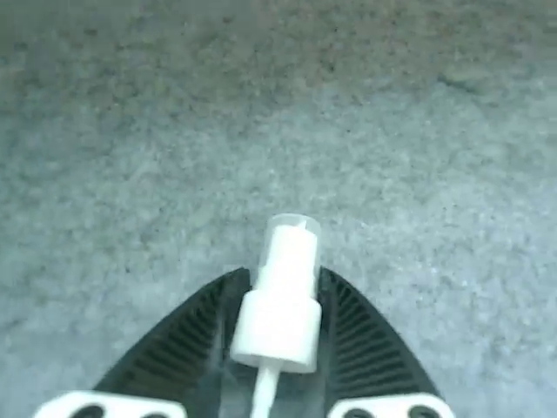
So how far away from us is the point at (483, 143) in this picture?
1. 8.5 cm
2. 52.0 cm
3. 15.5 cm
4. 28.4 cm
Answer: 3.
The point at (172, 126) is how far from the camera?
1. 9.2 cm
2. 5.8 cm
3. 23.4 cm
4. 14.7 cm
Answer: 4.
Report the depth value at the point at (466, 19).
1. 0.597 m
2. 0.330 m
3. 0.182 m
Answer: 3.
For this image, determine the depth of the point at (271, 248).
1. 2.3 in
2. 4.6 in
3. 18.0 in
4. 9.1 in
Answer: 2.
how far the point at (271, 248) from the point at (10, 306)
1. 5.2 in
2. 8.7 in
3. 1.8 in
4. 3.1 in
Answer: 4.
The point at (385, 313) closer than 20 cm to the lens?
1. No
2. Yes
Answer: 2.
